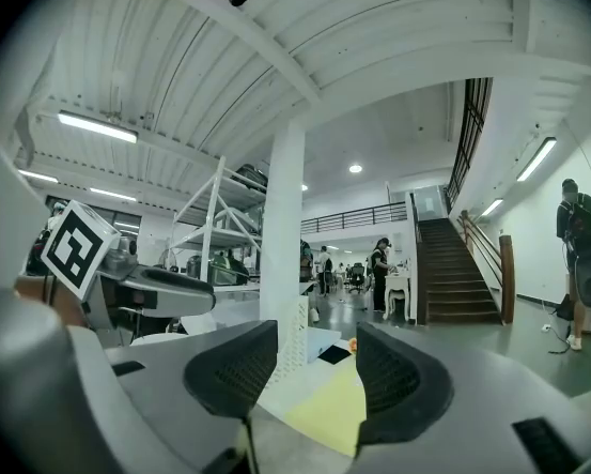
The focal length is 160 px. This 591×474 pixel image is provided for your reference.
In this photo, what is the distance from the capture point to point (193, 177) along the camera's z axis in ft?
9.96

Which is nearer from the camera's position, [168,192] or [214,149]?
[214,149]

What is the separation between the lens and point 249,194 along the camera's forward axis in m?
1.49

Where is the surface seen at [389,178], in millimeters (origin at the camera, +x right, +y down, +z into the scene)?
(3954, -2564, 5997)

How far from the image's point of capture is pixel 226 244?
181.7 centimetres

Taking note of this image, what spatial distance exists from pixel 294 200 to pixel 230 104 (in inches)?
54.53

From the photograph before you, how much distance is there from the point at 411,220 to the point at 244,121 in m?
2.87

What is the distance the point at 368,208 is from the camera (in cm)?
672.1

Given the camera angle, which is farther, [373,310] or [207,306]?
[373,310]

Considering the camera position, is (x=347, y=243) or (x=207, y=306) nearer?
(x=207, y=306)

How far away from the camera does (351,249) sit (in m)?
7.28

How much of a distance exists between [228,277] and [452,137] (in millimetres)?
7853

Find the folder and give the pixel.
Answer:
(329, 415)

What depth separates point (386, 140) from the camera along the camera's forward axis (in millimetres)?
4945

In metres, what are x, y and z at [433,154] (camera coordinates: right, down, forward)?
(5.244, -3.301, 4.576)

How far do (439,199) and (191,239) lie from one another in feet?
26.15

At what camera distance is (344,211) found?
742.9cm

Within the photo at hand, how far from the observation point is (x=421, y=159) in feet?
16.25
